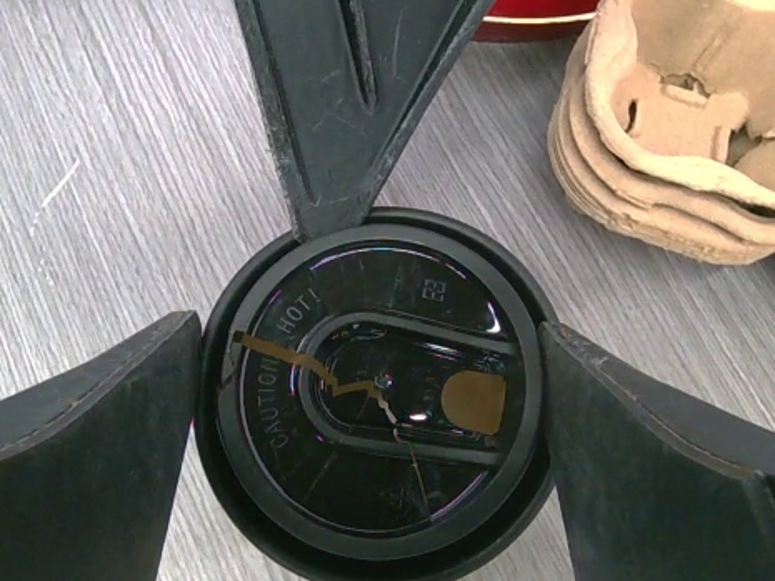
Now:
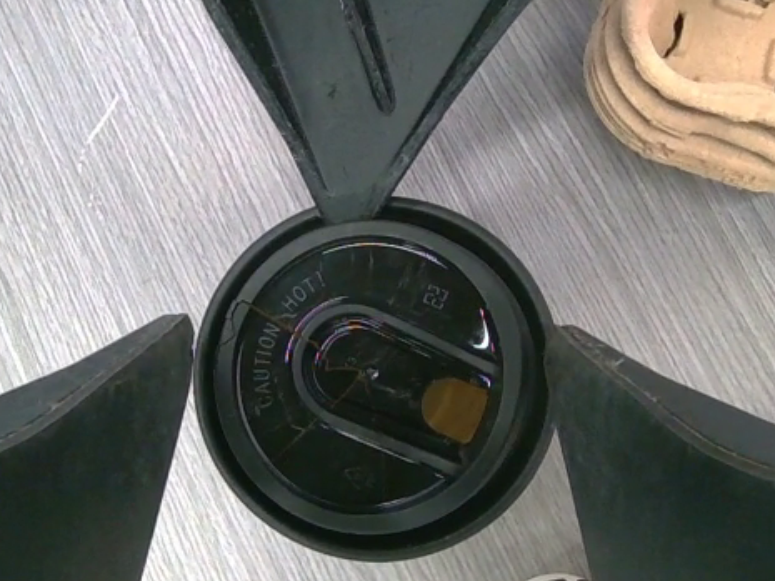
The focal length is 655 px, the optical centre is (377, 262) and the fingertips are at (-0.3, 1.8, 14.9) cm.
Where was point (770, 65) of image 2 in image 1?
[717, 149]
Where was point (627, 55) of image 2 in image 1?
[592, 129]
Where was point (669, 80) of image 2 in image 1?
[633, 151]
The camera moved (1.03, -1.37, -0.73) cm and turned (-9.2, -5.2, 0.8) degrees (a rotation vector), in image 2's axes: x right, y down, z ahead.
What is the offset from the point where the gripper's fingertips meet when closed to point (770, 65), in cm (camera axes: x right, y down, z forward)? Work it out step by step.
In image 1: (717, 149)
Lens distortion: small
Without the rotation = (717, 149) rotated by (9.2, 5.2, -0.8) degrees = (811, 21)
Disparity in y = 21 - 65 = -44 px
Pixels from centre = 21 - 262 = -241 px
Depth = (focal length · move down - pixels from centre · move ahead) / disparity = (655 · (-1.37) - (-241) · (-0.73)) / (-44) = (-897.35 - 175.93) / (-44) = -1073.28 / (-44) = 24.4 cm
Right of the camera ≈ 14.9 cm
Down from the camera ≈ -7.4 cm
From the fingertips = (right, down, depth) - fingertips = (14.9, -7.4, 24.4) - (-0.3, 1.8, 14.9) = (15.2, -9.2, 9.5) cm
Between the fingers? no
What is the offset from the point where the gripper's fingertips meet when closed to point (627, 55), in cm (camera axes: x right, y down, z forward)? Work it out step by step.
In image 1: (592, 129)
Lens distortion: small
Without the rotation = (592, 129) rotated by (9.2, 5.2, -0.8) degrees = (670, 4)
Disparity in y = 4 - 55 = -51 px
Pixels from centre = 4 - 262 = -258 px
Depth = (focal length · move down - pixels from centre · move ahead) / disparity = (655 · (-1.37) - (-258) · (-0.73)) / (-51) = (-897.35 - 188.34) / (-51) = -1085.69 / (-51) = 21.3 cm
Right of the camera = (x - centre x) · depth / focal length = (627 - 377) · 21.3 / 655 = 8.1 cm
Down from the camera = (y - centre y) · depth / focal length = (55 - 262) · 21.3 / 655 = -6.7 cm
From the fingertips = (right, down, depth) - fingertips = (8.1, -6.7, 21.3) - (-0.3, 1.8, 14.9) = (8.4, -8.5, 6.4) cm
Between the fingers? no
